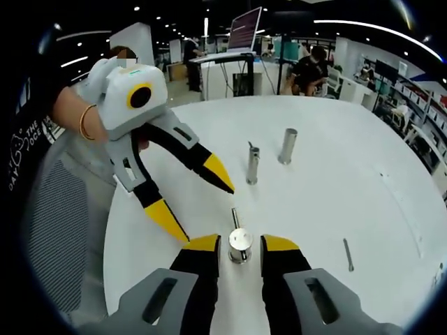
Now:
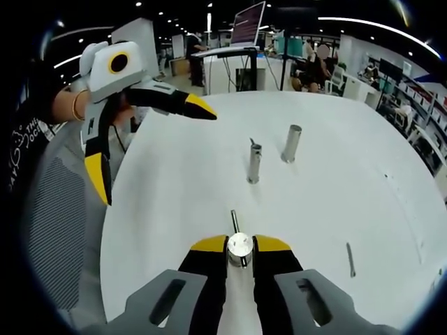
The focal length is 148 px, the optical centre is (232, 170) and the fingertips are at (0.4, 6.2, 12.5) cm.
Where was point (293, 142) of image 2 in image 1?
[289, 144]
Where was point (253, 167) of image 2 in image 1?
[251, 169]
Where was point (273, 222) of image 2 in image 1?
[272, 219]
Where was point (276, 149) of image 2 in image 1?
[273, 152]
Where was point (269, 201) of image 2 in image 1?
[268, 200]
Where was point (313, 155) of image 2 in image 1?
[308, 157]
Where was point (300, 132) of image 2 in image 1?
[296, 135]
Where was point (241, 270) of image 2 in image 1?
[241, 265]
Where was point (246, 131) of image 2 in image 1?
[244, 135]
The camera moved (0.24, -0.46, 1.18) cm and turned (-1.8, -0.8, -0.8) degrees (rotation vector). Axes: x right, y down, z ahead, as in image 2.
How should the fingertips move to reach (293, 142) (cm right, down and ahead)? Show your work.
Same point in image 1: (289, 144)
Lens distortion: small
Without the rotation = (289, 144) rotated by (1.8, 0.8, 0.8) degrees = (292, 140)
Disparity in y = 140 - 142 = -2 px, too small to triangulate
Depth: about 21.3 cm
Right of the camera: about 9.4 cm
Down from the camera: about -4.4 cm
Offset = (right, down, depth) - fingertips = (9.4, -4.4, 21.3) - (0.4, 6.2, 12.5) = (9.0, -10.6, 8.8) cm
Between the fingers? no
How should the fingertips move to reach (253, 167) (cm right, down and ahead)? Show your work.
Same point in image 1: (251, 169)
Lens distortion: small
Without the rotation = (251, 169) rotated by (1.8, 0.8, 0.8) degrees = (253, 165)
Disparity in y = 165 - 167 = -2 px, too small to triangulate
Depth: about 19.5 cm
Right of the camera = (x - centre x) * depth / focal length = (253 - 232) * 19.5 / 148 = 2.8 cm
Down from the camera = (y - centre y) * depth / focal length = (167 - 170) * 19.5 / 148 = -0.4 cm
Offset = (right, down, depth) - fingertips = (2.8, -0.4, 19.5) - (0.4, 6.2, 12.5) = (2.4, -6.6, 7.0) cm
Between the fingers? no
